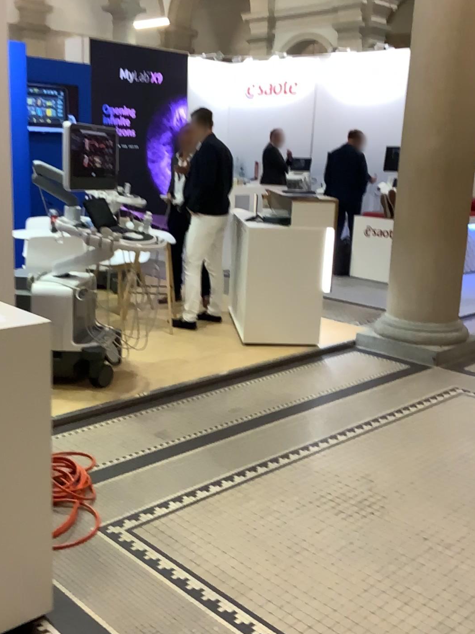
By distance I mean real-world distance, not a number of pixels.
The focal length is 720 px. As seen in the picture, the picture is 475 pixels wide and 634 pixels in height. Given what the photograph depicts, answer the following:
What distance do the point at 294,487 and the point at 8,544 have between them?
4.92 ft

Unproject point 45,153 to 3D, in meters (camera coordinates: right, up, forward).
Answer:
(-1.08, 0.92, 4.00)

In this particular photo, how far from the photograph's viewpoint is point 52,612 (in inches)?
92.3

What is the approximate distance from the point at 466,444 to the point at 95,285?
7.92 feet

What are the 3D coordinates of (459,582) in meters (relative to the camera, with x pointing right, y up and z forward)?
(0.80, -0.96, 2.66)

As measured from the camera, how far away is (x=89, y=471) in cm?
336

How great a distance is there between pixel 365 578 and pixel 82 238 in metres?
2.67

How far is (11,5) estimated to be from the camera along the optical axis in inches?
134

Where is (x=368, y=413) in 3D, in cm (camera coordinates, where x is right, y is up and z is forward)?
(77, -57, 429)

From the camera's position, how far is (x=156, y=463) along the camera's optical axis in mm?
3499

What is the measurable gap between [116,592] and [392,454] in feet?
5.78

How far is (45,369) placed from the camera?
2.20 metres

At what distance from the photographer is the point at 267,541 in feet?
9.35

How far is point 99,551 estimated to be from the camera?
8.88ft

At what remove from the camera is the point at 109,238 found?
14.9 feet

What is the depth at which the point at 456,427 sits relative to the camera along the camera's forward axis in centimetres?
413
